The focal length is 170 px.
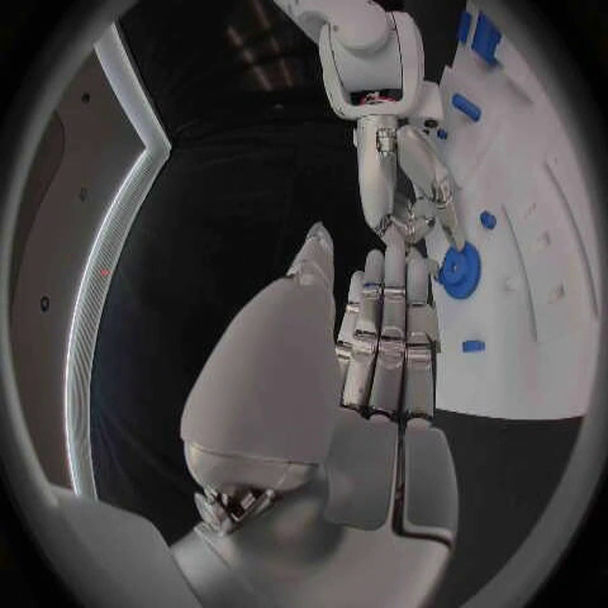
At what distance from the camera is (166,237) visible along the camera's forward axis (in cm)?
75.2

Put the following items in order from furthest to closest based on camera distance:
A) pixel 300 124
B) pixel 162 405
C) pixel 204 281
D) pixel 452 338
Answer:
pixel 300 124
pixel 204 281
pixel 162 405
pixel 452 338

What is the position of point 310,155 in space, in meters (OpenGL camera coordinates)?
(0.021, 0.698, -0.874)

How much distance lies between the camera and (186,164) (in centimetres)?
94.9

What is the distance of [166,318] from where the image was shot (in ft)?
2.02

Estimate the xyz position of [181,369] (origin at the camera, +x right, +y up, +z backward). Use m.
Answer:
(-0.508, -0.215, -0.565)

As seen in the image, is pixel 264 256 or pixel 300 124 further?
pixel 300 124

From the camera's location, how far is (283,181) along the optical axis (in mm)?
829

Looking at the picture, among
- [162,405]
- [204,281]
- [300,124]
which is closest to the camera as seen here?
[162,405]

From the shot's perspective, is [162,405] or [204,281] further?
[204,281]

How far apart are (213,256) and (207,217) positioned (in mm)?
232

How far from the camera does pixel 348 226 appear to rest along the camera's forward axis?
0.74 m

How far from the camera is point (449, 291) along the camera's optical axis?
0.19m

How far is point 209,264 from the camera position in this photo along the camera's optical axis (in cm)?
71.3

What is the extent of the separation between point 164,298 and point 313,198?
82.3 centimetres

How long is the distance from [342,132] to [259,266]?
943mm

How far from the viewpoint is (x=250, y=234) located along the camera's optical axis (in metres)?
0.75

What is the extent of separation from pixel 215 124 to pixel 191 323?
1.32 metres

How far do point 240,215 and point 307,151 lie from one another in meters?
0.52

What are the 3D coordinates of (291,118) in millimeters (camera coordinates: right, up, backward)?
(-116, 1105, -1001)

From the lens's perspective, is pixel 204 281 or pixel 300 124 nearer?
pixel 204 281

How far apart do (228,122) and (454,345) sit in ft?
5.52

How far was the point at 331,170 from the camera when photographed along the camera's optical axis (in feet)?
2.74
